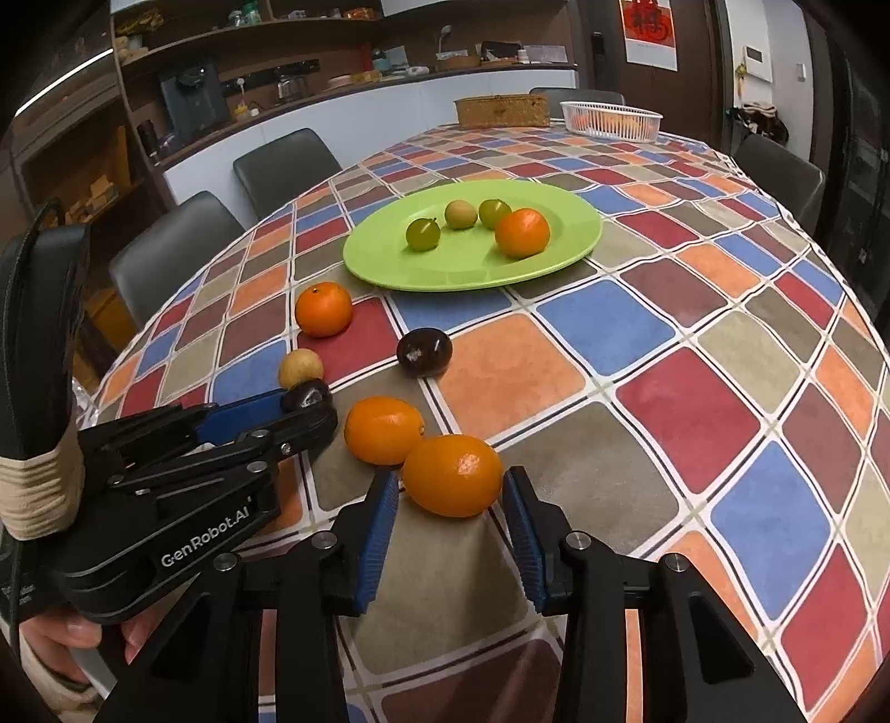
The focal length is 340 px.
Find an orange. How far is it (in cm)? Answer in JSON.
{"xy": [452, 475], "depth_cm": 11.7}
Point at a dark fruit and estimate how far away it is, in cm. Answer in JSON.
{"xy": [424, 350], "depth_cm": 16.9}
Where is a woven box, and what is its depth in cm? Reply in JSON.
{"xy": [486, 111], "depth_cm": 71.2}
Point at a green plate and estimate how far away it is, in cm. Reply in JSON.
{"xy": [468, 260], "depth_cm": 24.9}
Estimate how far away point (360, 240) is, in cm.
28.0
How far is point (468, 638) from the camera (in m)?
0.099
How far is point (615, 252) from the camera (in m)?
0.238
